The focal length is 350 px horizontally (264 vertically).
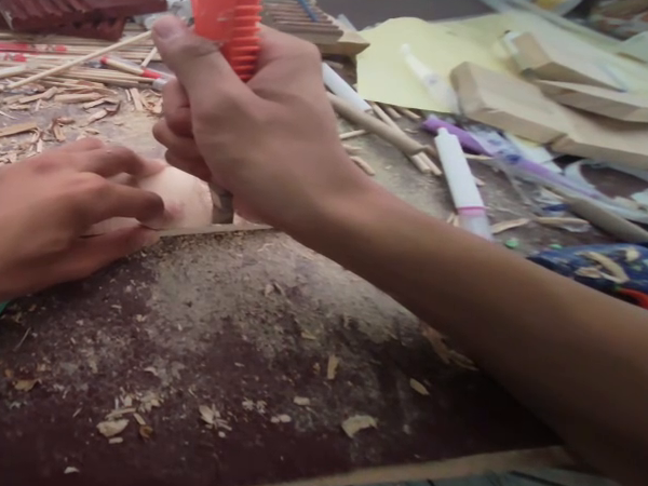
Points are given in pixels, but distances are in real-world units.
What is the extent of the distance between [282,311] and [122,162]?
0.140 m

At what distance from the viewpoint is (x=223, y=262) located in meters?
0.220

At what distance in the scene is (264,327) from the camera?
216mm

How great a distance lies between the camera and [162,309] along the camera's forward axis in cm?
18.9

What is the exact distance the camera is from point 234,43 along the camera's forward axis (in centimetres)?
12.5

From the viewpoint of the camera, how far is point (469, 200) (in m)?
0.328

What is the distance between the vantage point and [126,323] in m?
0.176

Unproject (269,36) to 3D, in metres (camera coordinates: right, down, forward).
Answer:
(-0.013, -0.106, 0.135)

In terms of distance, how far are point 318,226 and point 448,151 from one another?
0.230 meters

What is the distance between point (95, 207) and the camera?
118mm

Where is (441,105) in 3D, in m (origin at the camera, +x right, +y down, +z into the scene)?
(0.097, -0.160, 0.382)

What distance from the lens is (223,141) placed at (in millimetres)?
127

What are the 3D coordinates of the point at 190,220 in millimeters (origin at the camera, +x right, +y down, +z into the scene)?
(-67, -14, 205)

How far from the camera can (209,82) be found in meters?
0.119
